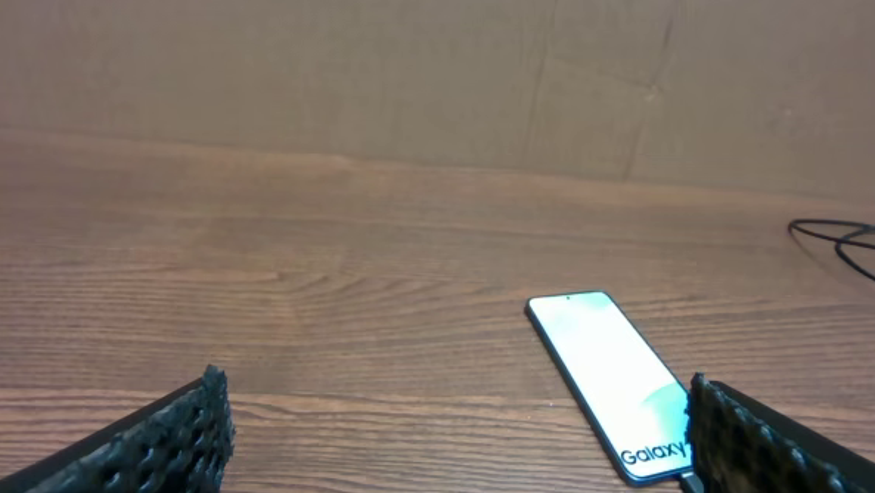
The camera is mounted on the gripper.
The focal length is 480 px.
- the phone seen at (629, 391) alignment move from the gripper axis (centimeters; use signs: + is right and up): 11.1, -16.1
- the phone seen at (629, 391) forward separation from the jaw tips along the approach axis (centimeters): 16.5
